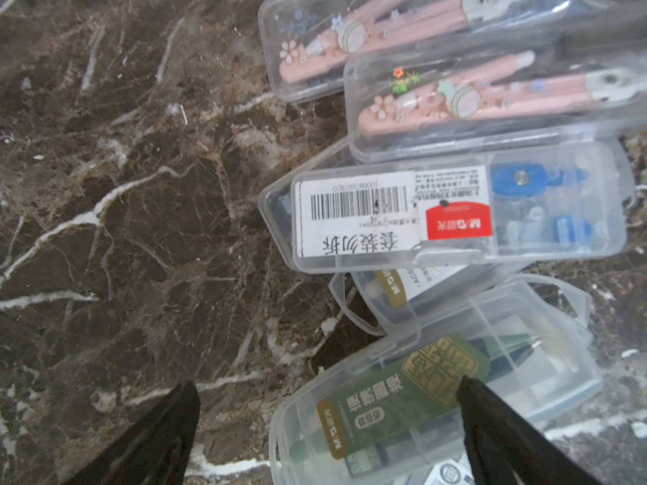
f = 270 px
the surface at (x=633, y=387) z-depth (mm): 122
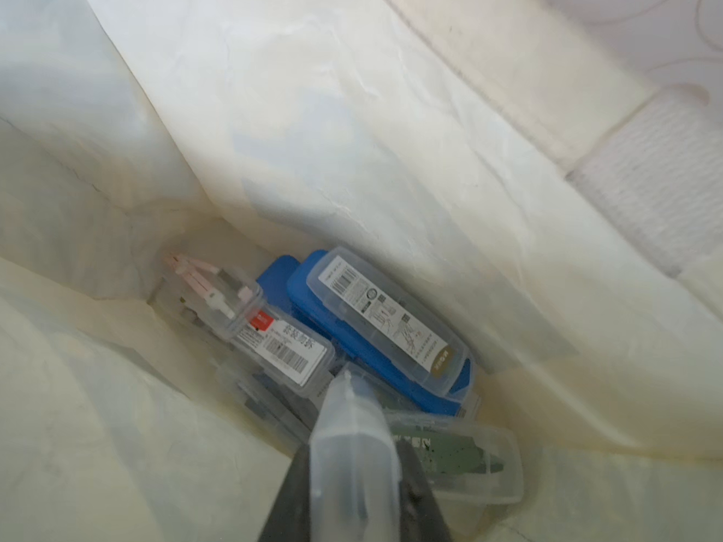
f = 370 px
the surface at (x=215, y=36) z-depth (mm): 168
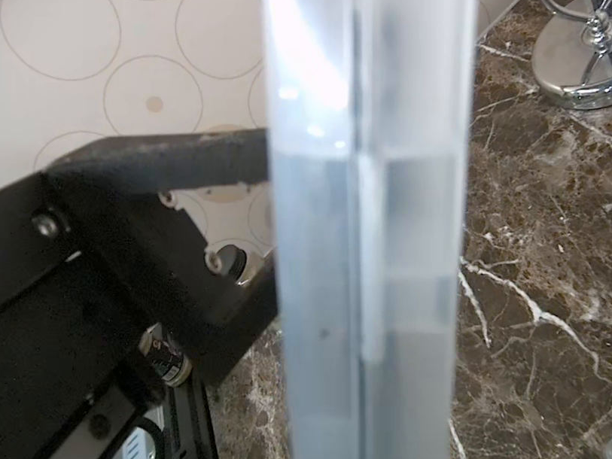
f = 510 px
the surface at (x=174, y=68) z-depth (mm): 580
